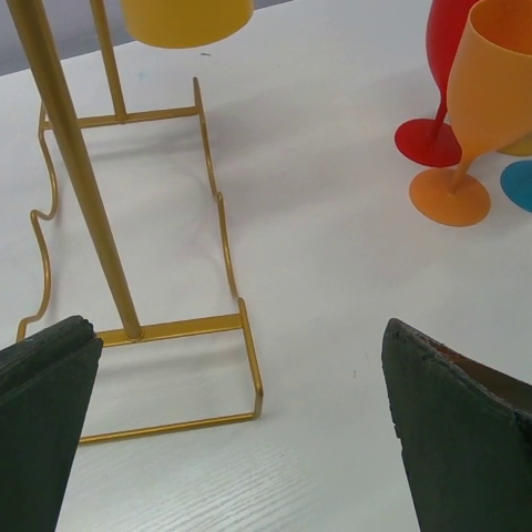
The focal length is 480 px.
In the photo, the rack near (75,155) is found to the left of the gripper.
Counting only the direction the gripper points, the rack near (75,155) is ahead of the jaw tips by 7 centimetres.
